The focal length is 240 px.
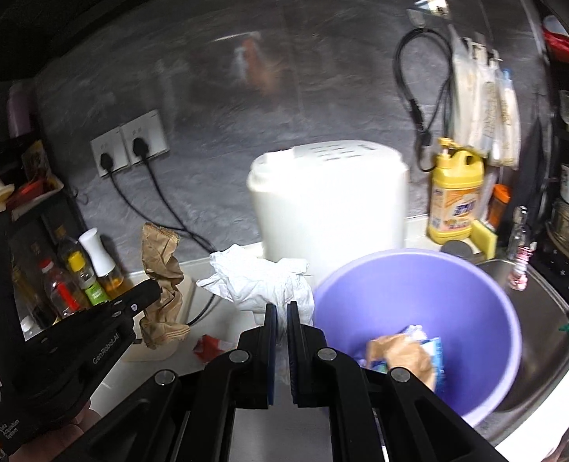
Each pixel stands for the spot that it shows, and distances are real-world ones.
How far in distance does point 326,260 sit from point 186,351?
0.29m

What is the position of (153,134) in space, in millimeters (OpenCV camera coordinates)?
(-245, -187, 381)

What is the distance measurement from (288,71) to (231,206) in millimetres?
290

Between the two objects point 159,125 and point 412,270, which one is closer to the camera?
point 412,270

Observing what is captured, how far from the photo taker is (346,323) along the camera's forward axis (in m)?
0.24

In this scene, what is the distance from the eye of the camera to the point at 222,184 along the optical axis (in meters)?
0.46

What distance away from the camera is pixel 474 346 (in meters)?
0.17

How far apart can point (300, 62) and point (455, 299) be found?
0.44m

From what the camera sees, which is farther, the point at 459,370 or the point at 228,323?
the point at 228,323

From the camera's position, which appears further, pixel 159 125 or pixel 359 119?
pixel 359 119

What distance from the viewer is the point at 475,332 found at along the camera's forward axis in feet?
0.56

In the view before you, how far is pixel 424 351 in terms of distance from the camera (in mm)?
171

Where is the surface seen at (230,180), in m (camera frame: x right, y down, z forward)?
(-0.104, -0.099, 0.455)

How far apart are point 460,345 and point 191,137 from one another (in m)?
0.53

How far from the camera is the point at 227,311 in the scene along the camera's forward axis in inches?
17.22

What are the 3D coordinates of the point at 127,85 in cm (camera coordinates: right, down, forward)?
(-30.3, -29.3, 33.2)

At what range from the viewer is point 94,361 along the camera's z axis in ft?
0.24

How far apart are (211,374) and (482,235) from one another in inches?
23.87

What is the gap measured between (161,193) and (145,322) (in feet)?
1.14

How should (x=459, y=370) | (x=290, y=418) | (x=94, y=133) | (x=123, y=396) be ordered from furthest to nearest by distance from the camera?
(x=94, y=133), (x=123, y=396), (x=290, y=418), (x=459, y=370)

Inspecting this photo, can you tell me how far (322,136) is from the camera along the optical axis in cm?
43.3

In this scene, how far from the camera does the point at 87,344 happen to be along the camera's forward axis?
7.5 centimetres

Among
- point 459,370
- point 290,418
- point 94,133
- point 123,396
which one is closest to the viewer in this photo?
point 459,370
